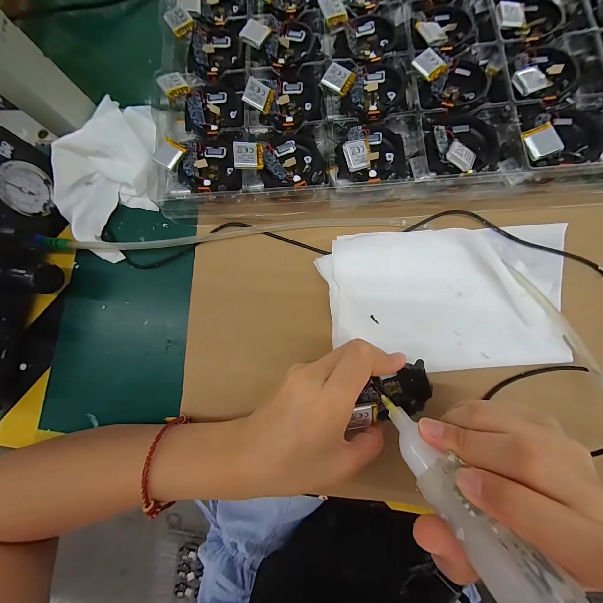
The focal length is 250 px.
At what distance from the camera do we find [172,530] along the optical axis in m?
0.880

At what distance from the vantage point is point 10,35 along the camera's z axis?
0.197m

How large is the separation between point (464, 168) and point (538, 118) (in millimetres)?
70

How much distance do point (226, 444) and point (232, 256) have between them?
0.154 meters

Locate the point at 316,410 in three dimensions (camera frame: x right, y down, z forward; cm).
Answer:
(0.9, 6.2, 14.4)

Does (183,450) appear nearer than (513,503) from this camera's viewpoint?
No

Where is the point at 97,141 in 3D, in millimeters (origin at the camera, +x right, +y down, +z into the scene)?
(-188, -148, 235)

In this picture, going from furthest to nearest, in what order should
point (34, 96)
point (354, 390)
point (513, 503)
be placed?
point (34, 96), point (354, 390), point (513, 503)

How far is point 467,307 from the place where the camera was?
20.6cm

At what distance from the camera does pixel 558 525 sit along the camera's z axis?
84 millimetres

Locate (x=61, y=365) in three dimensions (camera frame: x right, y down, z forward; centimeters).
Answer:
(-22.9, 6.1, 24.3)

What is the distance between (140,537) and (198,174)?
1399mm

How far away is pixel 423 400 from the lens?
0.184m

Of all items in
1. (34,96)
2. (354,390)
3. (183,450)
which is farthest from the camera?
(34,96)

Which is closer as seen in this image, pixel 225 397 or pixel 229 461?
pixel 229 461

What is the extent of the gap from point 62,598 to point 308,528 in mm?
1159

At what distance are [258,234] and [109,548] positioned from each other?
1.357 metres

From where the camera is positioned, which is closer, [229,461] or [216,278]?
[229,461]

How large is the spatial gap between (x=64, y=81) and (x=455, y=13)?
0.359 metres

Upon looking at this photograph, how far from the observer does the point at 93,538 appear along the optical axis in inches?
35.20

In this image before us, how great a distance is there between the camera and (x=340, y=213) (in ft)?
0.797

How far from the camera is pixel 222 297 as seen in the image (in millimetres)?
234

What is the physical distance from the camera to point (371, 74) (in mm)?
219
